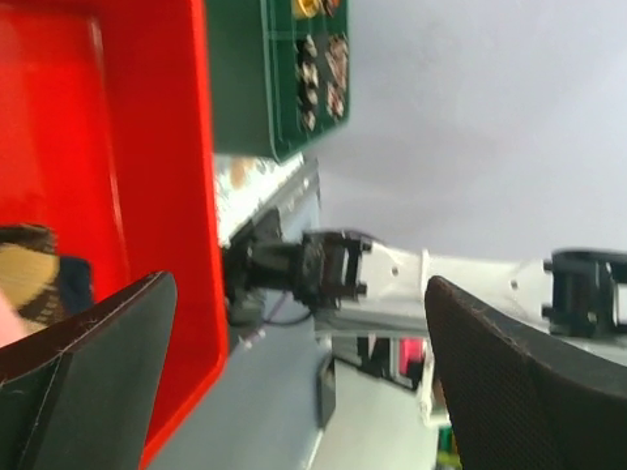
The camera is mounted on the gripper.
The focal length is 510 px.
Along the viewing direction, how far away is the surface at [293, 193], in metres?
Around 0.772 m.

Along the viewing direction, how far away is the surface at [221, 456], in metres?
Around 0.602 m.

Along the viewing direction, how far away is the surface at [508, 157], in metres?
Around 0.756 m.

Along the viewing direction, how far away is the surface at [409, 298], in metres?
Around 0.529 m.

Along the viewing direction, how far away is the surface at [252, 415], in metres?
Around 0.684 m.

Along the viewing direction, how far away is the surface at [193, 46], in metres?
Around 0.328 m.

